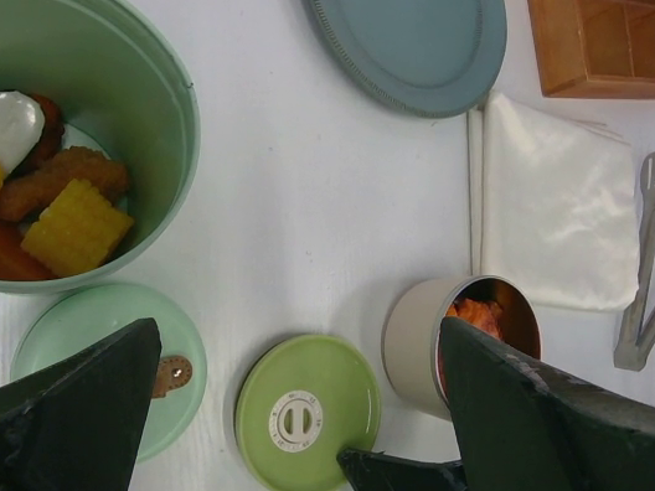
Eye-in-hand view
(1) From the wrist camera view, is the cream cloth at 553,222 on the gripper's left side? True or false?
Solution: False.
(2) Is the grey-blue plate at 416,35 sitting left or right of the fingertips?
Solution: right
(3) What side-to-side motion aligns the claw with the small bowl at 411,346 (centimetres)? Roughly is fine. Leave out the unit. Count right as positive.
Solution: 8
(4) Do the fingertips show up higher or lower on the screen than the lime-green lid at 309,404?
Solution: Higher.
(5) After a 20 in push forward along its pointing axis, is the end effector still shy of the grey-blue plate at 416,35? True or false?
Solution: False.
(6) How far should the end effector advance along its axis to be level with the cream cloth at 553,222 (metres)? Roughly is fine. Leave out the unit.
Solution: 0.26
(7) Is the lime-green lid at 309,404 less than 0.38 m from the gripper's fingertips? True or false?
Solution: True.
